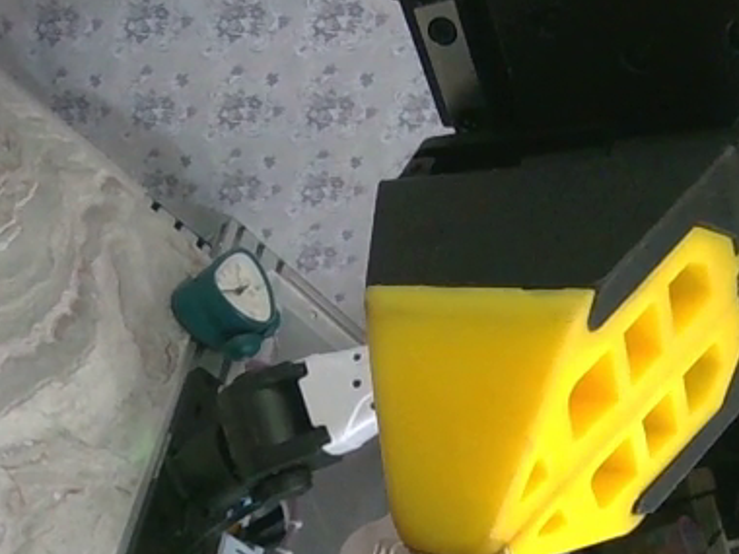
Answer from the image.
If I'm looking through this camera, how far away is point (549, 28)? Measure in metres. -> The camera is 0.140 metres from point (549, 28).
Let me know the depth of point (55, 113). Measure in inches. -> Approximately 29.6 inches.
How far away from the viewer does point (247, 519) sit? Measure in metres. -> Somewhere near 0.624 metres.
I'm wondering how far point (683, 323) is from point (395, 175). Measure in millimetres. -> The distance is about 663 millimetres.
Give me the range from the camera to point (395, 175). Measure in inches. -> I'd estimate 30.6 inches.
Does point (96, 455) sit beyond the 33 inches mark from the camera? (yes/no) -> No
